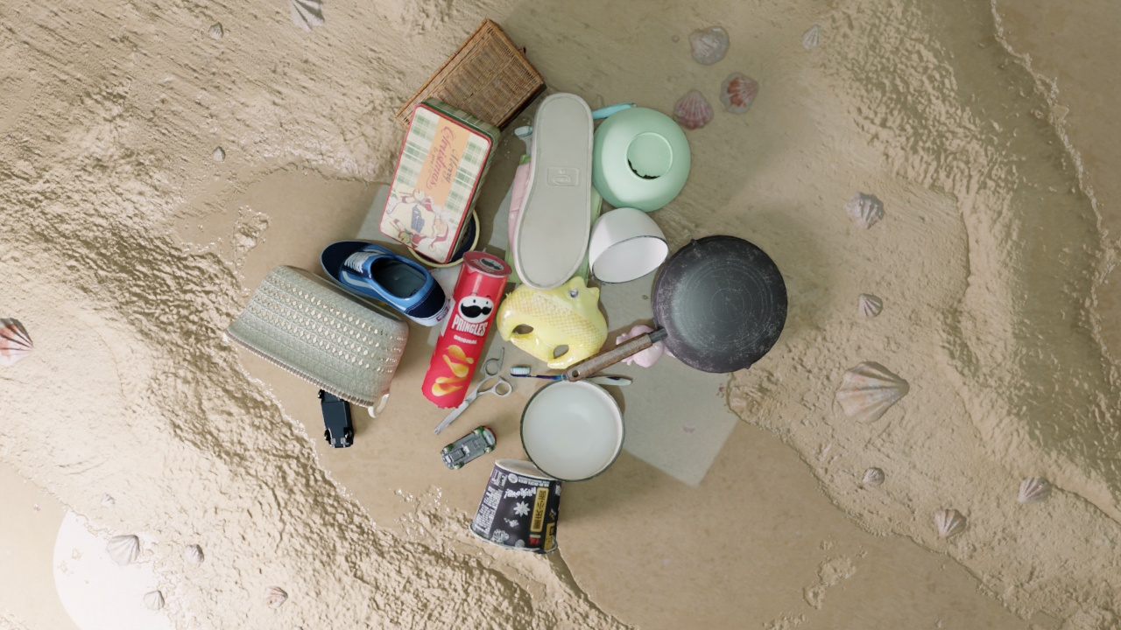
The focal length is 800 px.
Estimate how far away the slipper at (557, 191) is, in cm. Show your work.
Edge pixels: (576, 95), (540, 289)
True size across the view ≈ 27.6 cm
Apparent size = sqrt((576 - 540)^2 + (289 - 95)^2) = 197 px
Distance = focal length * true size / apparent size = 800 * 27.6 / 197 = 112.1 cm
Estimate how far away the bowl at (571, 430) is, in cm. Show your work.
Edge pixels: (519, 430), (624, 430)
True size across the view ≈ 15.6 cm
Apparent size = 624 - 519 = 105 px
Distance = focal length * true size / apparent size = 800 * 15.6 / 105 = 118.9 cm
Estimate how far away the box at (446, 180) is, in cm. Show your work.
Edge pixels: (461, 110), (410, 247)
True size across the view ≈ 19.7 cm
Apparent size = sqrt((461 - 410)^2 + (247 - 110)^2) = 146 px
Distance = focal length * true size / apparent size = 800 * 19.7 / 146 = 107.9 cm
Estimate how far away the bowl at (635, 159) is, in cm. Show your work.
Edge pixels: (641, 106), (641, 210)
True size across the view ≈ 14.6 cm
Apparent size = 210 - 106 = 104 px
Distance = focal length * true size / apparent size = 800 * 14.6 / 104 = 112.3 cm
